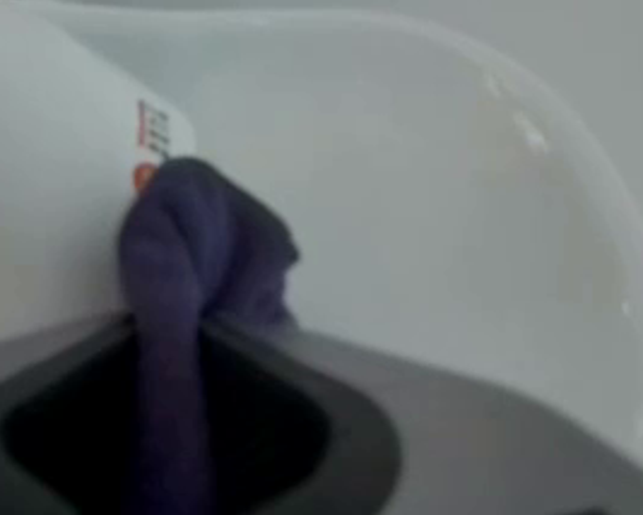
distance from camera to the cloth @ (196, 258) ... 0.115 m
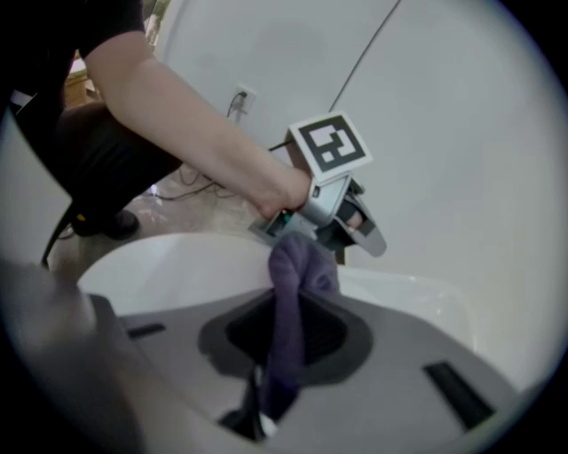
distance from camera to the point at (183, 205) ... 0.507 m
